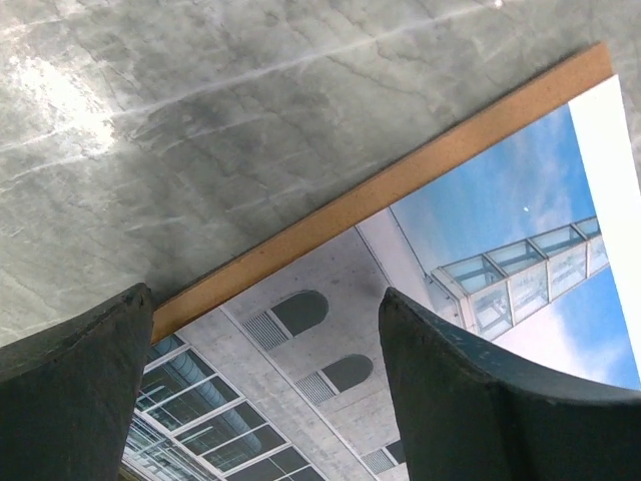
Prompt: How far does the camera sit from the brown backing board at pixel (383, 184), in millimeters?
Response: 142 millimeters

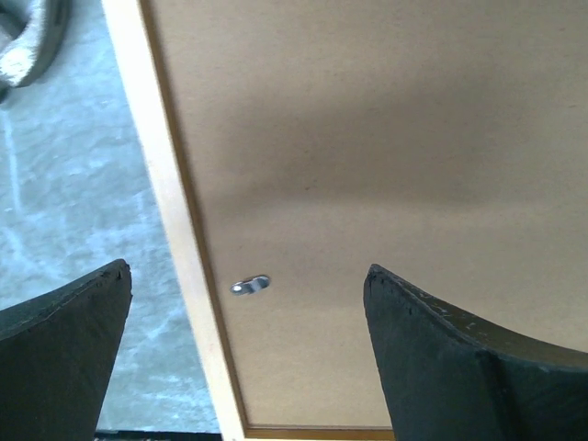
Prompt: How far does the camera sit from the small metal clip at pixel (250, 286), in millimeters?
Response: 222 millimeters

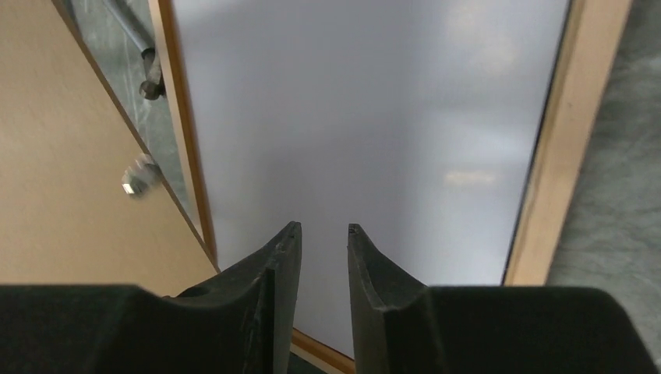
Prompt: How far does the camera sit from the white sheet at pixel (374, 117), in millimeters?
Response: 233 millimeters

